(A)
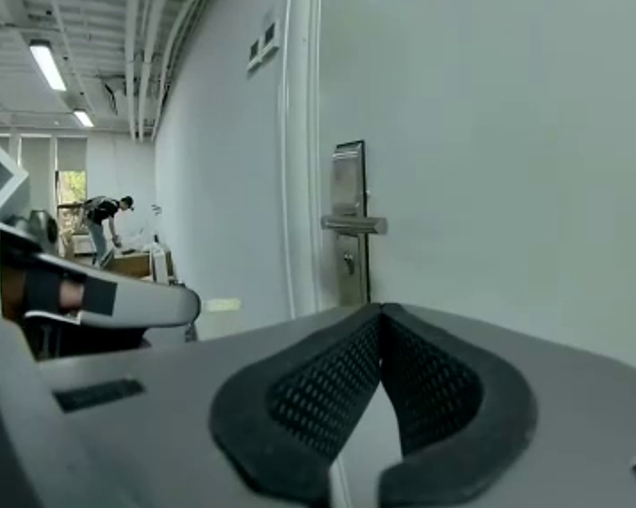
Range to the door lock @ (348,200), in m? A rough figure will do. 0.44 m
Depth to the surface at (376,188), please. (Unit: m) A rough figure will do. 0.39 m
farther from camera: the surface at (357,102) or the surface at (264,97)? the surface at (264,97)
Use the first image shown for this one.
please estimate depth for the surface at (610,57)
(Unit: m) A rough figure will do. 0.11 m
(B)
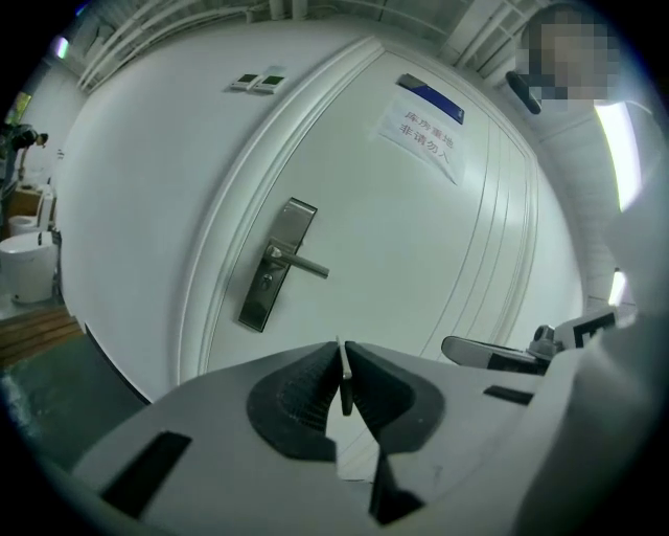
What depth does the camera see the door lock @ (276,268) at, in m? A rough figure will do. 0.35 m
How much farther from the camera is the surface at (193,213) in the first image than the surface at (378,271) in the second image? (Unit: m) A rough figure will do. 1.32 m
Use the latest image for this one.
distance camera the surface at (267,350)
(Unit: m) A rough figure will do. 0.36 m
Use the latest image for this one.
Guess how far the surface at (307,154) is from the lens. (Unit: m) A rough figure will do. 0.35 m
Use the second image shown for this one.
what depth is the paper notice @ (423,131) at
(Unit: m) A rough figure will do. 0.37 m
